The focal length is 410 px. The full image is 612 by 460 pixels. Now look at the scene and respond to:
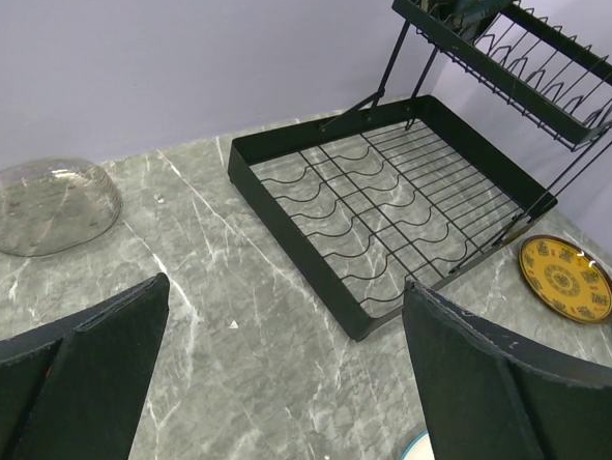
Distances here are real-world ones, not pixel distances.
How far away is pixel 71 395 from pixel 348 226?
0.47m

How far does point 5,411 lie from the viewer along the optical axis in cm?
6.7

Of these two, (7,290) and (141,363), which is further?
(7,290)

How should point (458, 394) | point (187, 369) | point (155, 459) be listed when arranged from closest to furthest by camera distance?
point (458, 394), point (155, 459), point (187, 369)

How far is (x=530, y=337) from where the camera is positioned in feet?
1.69

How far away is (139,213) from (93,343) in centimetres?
43.2

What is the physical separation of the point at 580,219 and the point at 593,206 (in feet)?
0.10

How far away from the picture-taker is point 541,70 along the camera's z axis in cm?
69.2

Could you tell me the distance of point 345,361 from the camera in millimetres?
437

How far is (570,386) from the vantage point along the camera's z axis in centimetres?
5.7

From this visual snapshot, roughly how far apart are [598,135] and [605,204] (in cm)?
33.5

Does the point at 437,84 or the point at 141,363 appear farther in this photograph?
the point at 437,84

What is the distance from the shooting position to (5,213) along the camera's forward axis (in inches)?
17.79

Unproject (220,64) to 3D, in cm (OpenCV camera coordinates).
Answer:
(-11.4, -21.9, 54.1)

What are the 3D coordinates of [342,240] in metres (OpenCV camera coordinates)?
(0.047, 0.014, 0.525)

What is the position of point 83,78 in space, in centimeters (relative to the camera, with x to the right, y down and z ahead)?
(-24.9, -17.0, 45.1)

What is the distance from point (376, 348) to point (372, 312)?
0.04 metres

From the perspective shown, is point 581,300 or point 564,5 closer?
point 581,300

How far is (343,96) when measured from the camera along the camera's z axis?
0.73 metres

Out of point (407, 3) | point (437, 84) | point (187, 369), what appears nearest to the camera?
point (187, 369)

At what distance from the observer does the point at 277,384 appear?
1.322 feet

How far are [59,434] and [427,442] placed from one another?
0.38 m

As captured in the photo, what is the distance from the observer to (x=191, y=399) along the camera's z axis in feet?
1.23
